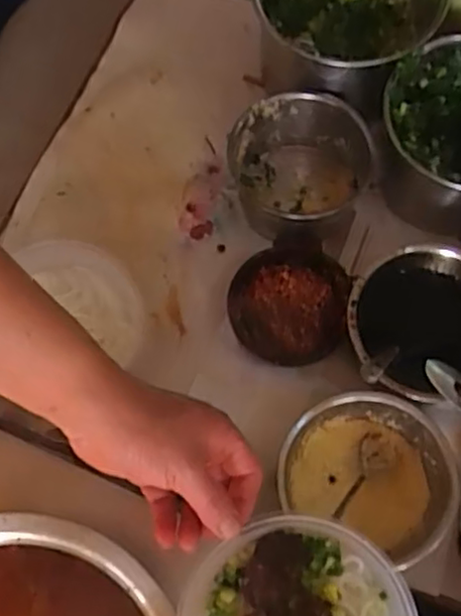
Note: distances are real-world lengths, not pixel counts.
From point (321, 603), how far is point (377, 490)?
0.165 metres

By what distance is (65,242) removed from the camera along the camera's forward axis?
0.597 meters

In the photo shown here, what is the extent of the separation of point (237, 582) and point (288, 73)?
513 millimetres

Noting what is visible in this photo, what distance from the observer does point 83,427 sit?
1.295 ft

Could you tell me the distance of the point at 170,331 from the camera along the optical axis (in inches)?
25.09

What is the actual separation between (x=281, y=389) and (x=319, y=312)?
7.7 centimetres

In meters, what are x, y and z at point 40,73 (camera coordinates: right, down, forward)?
(-0.437, -0.533, 1.585)

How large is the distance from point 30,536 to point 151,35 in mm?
559

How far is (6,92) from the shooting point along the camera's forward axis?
1.550m

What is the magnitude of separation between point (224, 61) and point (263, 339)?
1.115ft

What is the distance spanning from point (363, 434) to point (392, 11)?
1.392 ft

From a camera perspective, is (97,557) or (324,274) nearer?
(97,557)

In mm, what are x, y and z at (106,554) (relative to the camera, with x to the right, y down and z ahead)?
(-87, 174, 468)

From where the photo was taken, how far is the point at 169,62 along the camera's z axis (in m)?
0.773

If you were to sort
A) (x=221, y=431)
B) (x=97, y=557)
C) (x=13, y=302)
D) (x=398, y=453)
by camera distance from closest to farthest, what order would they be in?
(x=13, y=302) < (x=221, y=431) < (x=97, y=557) < (x=398, y=453)

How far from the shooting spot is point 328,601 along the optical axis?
41.8 centimetres

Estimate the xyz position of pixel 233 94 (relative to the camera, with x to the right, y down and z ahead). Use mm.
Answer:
(3, -228, 744)

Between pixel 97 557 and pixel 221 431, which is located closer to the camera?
pixel 221 431

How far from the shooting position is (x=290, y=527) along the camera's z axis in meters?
0.430

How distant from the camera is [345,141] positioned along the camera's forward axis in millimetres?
675

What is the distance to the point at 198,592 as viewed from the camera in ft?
1.442

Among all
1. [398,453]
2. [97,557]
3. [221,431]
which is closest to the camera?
[221,431]
